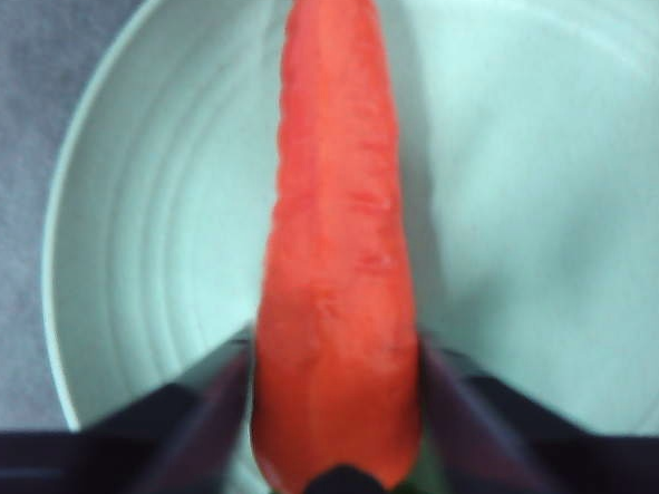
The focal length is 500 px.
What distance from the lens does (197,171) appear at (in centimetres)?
15.6

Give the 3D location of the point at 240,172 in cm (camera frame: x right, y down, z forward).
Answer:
(-2.7, -2.3, 15.4)

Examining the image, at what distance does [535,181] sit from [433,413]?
0.068m

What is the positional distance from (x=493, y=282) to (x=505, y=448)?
0.064m

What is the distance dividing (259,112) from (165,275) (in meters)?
0.058

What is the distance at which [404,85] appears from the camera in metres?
0.145

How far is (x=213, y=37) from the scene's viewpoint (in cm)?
14.6

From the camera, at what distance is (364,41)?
0.380 ft

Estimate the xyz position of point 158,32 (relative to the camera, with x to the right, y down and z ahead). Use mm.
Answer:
(-47, -59, 140)

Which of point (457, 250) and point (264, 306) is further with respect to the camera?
point (457, 250)

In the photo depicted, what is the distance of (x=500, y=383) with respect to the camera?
100mm

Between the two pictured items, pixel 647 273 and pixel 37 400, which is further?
pixel 37 400

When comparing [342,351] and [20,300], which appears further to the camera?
[20,300]

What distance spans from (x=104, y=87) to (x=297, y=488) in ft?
0.371

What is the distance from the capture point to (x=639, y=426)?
12.8 centimetres

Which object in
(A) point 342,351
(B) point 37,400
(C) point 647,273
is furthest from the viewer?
(B) point 37,400

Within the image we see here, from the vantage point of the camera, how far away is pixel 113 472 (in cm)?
6.2

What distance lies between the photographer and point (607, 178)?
132 millimetres

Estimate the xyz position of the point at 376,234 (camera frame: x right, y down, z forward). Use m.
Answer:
(0.010, -0.003, 0.110)

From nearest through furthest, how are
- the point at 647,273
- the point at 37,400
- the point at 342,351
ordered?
the point at 342,351, the point at 647,273, the point at 37,400

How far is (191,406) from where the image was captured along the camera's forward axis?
89 mm

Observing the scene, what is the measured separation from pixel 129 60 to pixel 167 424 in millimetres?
102

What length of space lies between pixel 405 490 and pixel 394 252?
2.68 inches
